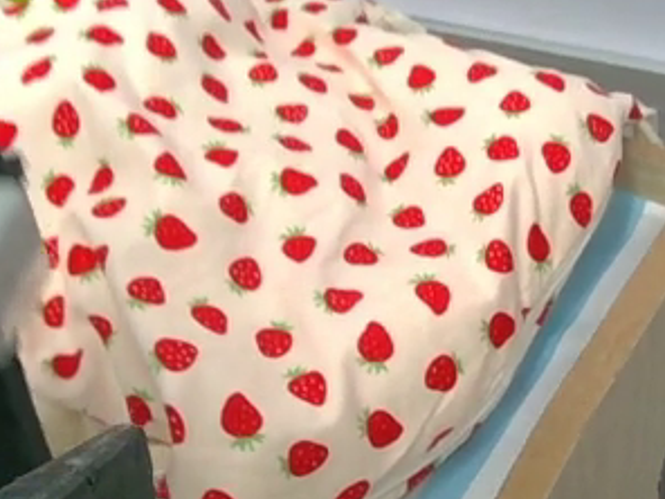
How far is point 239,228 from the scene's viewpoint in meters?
0.436

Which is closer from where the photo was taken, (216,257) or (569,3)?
(216,257)

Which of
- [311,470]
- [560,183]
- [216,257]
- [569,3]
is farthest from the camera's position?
[569,3]

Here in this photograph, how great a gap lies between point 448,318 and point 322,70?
7.56 inches

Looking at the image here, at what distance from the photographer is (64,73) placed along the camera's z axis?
47.2 centimetres

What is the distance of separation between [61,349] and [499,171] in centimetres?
21.1

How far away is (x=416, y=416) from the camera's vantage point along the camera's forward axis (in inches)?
15.91

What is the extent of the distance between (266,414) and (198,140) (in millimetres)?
155

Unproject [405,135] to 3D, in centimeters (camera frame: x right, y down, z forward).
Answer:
(3.9, -5.7, 50.2)

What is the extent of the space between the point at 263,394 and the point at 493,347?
0.352 feet

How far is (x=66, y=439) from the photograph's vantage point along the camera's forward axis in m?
0.422

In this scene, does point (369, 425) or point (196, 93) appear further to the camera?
point (196, 93)

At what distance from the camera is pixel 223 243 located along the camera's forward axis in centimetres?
42.6

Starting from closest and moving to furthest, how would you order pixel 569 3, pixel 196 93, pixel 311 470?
pixel 311 470, pixel 196 93, pixel 569 3

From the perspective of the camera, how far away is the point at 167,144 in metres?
0.448

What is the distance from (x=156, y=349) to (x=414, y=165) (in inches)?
6.68

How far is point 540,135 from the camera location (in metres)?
0.467

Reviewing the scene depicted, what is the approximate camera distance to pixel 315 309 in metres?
0.413

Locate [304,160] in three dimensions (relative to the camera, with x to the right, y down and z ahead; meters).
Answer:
(-0.012, -0.041, 0.471)

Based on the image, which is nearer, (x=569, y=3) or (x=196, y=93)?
(x=196, y=93)

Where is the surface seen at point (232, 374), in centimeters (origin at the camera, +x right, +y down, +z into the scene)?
(-3.8, 4.9, 38.1)

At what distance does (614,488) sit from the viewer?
0.987 feet

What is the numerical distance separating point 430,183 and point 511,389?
0.350 ft
